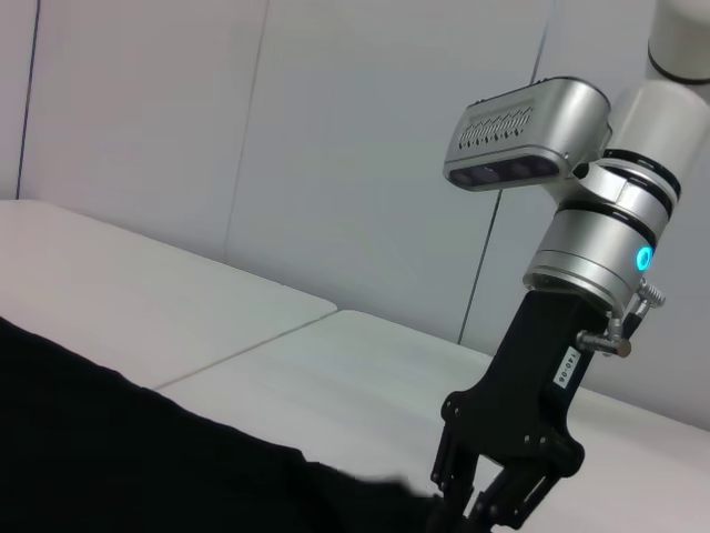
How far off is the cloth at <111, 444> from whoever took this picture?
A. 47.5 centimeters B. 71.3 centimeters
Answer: A
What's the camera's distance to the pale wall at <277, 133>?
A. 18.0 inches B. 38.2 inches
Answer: B
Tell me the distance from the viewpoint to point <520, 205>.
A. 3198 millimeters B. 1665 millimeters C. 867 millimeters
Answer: C
